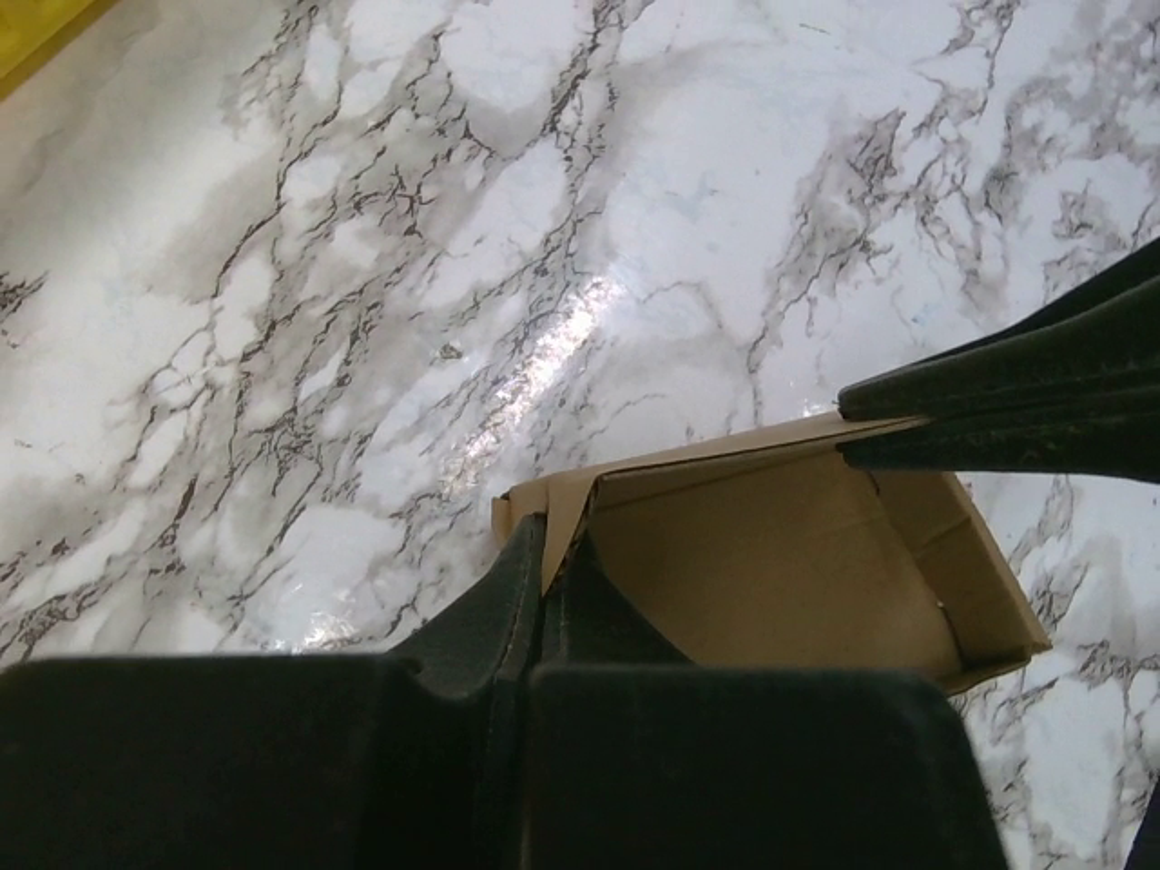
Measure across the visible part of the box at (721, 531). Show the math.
Actual size ~ 14.1 cm
Edge pixels: (493, 506), (1005, 563)
Size in pixels = sqrt((1005 - 493)**2 + (563 - 506)**2) = 515 px
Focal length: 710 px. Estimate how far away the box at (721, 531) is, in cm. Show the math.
Depth = focal length * actual size / size in pixels = 710 * 14.1 / 515 = 19.4 cm
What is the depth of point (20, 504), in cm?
18.8
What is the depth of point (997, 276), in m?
0.273
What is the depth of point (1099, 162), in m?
0.298
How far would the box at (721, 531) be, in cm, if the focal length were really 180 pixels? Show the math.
Depth = focal length * actual size / size in pixels = 180 * 14.1 / 515 = 4.9 cm
